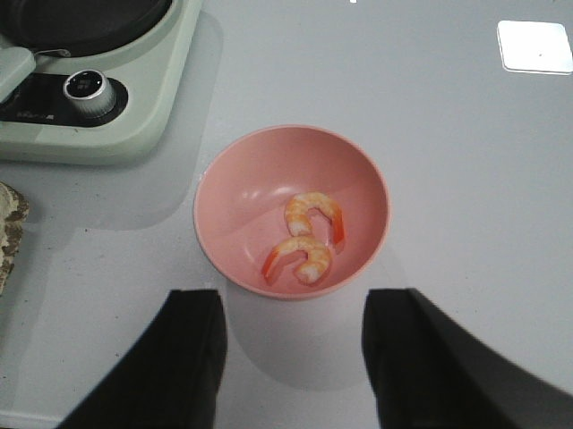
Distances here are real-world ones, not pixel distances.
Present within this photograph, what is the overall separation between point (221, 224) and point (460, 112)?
0.250m

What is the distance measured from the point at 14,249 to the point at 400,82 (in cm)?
36.1

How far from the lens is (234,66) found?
1.471 feet

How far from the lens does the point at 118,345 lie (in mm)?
318

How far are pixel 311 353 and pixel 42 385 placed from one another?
0.612ft

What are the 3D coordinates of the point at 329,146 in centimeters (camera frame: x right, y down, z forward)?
(3.5, -4.5, 34.1)

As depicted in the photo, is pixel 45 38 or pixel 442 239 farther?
pixel 45 38

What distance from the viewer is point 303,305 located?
0.329m

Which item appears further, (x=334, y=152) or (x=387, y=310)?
(x=334, y=152)

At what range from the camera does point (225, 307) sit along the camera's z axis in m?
0.330

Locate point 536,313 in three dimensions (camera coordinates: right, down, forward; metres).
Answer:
(0.183, 0.079, 0.321)

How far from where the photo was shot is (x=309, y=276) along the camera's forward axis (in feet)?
1.054

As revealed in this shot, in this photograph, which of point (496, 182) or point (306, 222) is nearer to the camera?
point (306, 222)

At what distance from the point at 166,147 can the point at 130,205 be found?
0.063m

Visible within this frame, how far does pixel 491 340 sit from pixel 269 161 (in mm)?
206

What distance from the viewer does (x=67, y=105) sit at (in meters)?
0.348

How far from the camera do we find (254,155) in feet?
1.112

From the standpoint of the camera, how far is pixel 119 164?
0.394 m

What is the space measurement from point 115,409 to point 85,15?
416mm

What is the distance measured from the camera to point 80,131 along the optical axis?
0.337 m

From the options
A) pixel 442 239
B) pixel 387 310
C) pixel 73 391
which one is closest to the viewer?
pixel 387 310

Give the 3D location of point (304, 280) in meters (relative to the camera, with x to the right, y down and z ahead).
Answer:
(0.015, 0.056, 0.322)

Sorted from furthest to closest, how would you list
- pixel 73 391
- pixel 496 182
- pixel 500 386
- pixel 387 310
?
pixel 496 182 → pixel 73 391 → pixel 387 310 → pixel 500 386
